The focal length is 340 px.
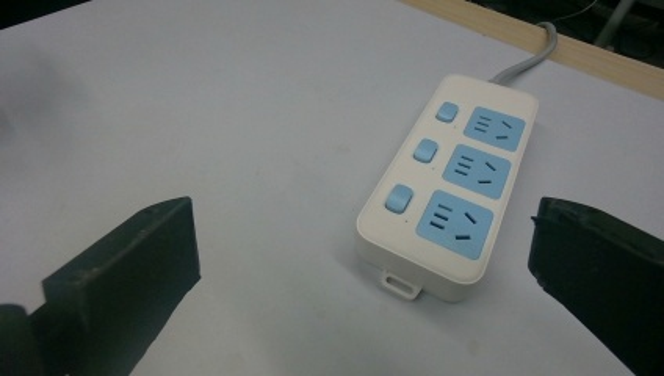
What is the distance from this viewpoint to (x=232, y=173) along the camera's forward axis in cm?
25.0

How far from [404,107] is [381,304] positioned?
16.9 centimetres

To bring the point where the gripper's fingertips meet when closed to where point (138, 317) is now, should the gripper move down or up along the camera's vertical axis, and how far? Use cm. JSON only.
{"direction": "down", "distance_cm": 2.0}

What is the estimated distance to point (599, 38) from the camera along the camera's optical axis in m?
1.207

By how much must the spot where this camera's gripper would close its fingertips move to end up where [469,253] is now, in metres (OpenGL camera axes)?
(0.061, -0.027, -0.060)

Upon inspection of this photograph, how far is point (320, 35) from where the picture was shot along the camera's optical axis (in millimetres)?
363

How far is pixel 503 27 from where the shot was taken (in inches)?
14.87

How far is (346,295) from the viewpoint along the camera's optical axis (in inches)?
7.53

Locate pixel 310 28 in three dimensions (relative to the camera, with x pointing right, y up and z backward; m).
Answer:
(-0.022, 0.173, -0.371)

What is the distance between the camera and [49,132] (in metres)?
0.286

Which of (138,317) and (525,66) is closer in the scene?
(138,317)

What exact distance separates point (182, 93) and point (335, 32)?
0.171 meters

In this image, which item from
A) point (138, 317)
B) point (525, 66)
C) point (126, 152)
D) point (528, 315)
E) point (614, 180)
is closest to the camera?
point (138, 317)

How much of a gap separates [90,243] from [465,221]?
232 millimetres

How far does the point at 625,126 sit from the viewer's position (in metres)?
0.262

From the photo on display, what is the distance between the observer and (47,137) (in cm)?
28.2

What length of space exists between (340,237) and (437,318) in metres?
0.072

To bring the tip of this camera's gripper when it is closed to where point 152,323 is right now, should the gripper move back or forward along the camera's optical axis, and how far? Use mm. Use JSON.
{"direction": "back", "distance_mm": 40}

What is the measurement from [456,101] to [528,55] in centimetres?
14.2

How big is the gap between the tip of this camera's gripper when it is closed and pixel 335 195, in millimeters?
122

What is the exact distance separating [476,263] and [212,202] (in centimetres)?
17.0

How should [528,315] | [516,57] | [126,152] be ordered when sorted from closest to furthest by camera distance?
[528,315] < [126,152] < [516,57]

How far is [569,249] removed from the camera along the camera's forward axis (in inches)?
3.04

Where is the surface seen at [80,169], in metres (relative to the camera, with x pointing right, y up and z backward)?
(-0.191, 0.013, -0.258)

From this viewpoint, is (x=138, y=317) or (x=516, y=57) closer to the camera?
(x=138, y=317)

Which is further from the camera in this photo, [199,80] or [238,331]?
[199,80]

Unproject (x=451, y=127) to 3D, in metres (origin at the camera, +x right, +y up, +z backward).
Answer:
(0.081, 0.040, -0.227)
